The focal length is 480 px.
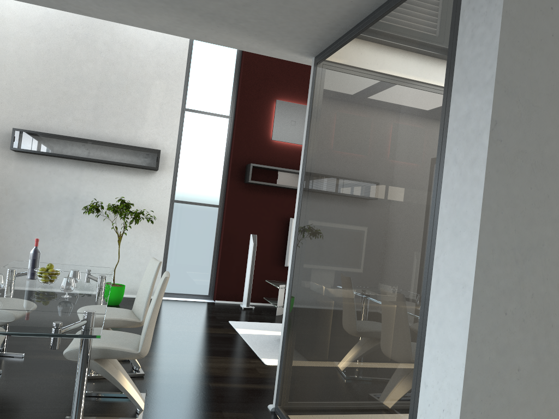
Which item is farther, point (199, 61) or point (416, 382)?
point (199, 61)

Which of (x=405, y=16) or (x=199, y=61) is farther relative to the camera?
(x=199, y=61)

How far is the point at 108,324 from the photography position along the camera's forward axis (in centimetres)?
392

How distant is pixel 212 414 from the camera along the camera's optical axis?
345 centimetres

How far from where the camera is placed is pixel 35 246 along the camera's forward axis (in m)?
3.87

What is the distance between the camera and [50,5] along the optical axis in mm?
3284

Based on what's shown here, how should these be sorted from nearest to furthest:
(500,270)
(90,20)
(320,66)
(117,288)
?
(500,270) < (320,66) < (117,288) < (90,20)

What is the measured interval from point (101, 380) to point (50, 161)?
4281 millimetres

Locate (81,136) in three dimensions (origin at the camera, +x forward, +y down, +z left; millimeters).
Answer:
(7198, -1092, 2950)

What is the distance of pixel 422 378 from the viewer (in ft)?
6.49

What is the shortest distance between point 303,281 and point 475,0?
81.7 inches

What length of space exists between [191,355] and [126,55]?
4.81 metres

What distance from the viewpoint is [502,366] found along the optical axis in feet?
5.91

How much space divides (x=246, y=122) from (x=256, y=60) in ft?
3.41

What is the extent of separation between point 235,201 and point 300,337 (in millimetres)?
4775

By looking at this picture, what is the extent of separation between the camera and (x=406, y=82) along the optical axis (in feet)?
7.80

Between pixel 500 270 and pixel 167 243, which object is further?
pixel 167 243

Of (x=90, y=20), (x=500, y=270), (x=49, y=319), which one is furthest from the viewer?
(x=90, y=20)

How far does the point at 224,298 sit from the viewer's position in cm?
787

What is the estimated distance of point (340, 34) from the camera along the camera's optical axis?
3211 mm

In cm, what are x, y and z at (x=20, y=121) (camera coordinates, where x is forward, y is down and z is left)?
(695, -127, 372)

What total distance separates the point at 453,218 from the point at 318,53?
2.11 meters

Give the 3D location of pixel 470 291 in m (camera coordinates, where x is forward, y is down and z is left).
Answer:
(1.77, 0.30, -0.70)
